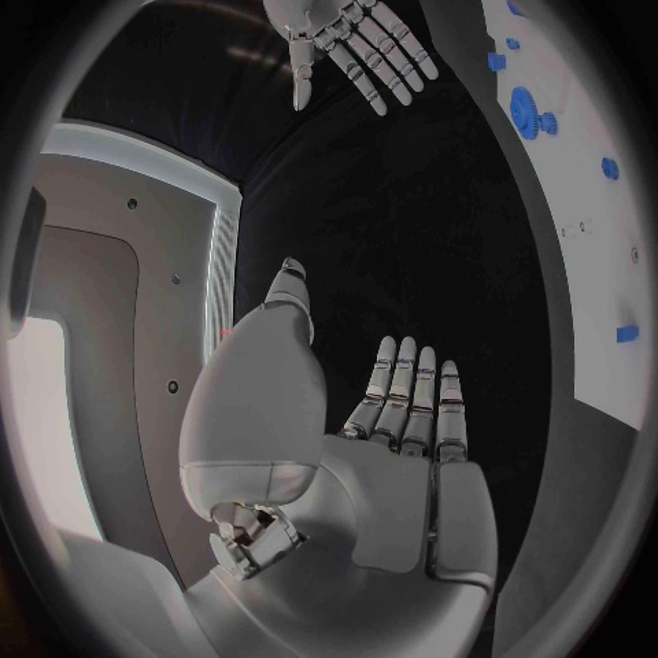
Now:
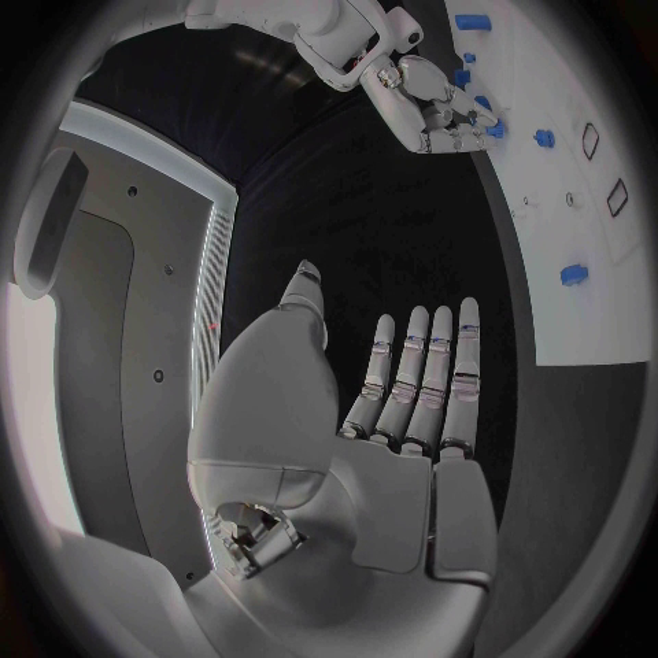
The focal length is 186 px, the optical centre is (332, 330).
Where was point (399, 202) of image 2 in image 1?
[416, 196]
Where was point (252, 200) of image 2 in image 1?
[256, 200]
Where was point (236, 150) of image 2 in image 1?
[236, 148]
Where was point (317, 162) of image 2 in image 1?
[323, 155]
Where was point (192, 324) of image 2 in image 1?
[203, 332]
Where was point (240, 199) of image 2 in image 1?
[244, 199]
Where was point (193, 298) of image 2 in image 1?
[203, 306]
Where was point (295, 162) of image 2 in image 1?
[299, 156]
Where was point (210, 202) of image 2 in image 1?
[213, 205]
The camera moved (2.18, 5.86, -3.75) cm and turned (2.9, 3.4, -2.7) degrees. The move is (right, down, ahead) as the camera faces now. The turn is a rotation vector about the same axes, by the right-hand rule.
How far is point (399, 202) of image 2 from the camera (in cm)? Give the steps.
In image 1: (416, 196)
Lens distortion: too large to triangulate
Estimated depth ≈ 60.7 cm
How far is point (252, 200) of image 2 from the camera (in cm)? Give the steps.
In image 1: (256, 200)
Lens distortion: too large to triangulate
Estimated depth ≈ 123.8 cm
